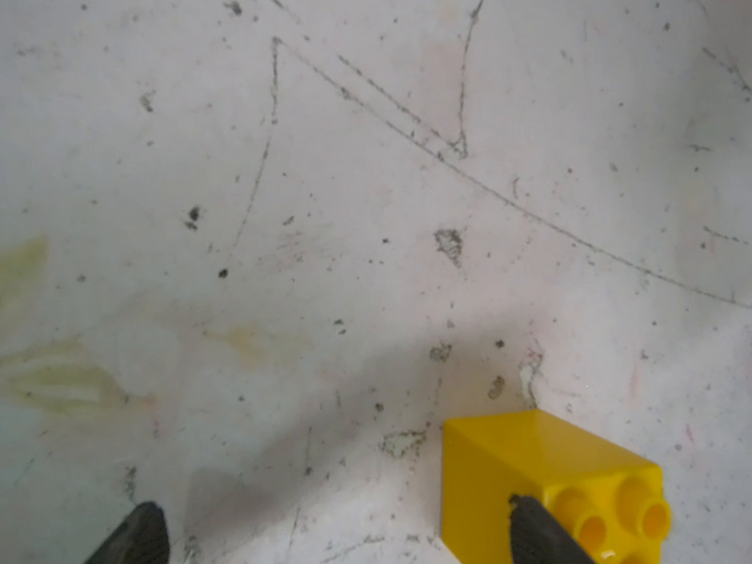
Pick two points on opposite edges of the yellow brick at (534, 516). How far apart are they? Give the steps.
Actual size ≈ 5.1 cm
Edges: (442, 516), (670, 516)
Size in pixels = 670 - 442 = 228 px
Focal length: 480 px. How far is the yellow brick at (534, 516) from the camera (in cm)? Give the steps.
Depth = focal length × actual size / size in pixels = 480 × 5.1 / 228 = 10.7 cm
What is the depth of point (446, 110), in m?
0.128
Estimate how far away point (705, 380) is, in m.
0.159
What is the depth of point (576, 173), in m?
0.141
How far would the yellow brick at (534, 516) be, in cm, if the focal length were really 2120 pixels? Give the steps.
Depth = focal length × actual size / size in pixels = 2120 × 5.1 / 228 = 47.4 cm
